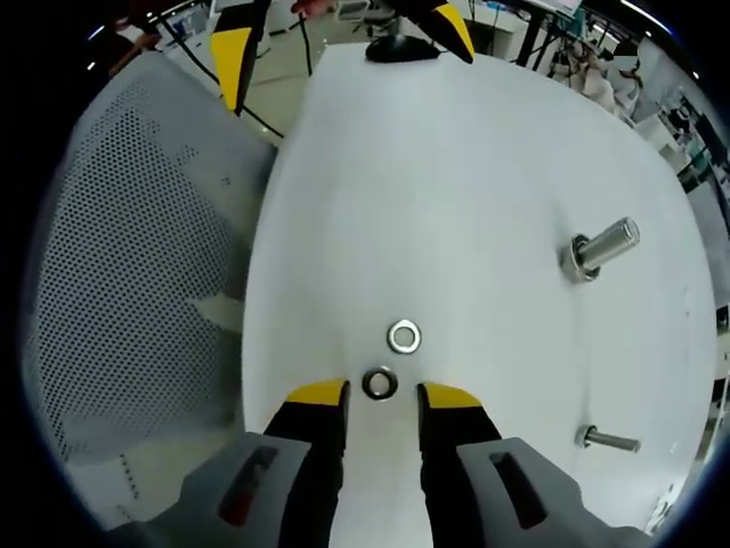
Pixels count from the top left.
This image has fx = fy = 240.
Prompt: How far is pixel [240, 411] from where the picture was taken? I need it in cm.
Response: 12.0 cm.

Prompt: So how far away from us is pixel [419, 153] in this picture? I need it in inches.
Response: 6.6 in.

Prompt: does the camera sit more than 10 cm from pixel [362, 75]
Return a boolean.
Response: True

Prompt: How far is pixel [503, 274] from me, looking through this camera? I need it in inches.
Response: 5.4 in.

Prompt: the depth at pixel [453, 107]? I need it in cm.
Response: 19.0 cm.

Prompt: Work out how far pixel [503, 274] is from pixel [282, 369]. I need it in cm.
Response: 14.5 cm.

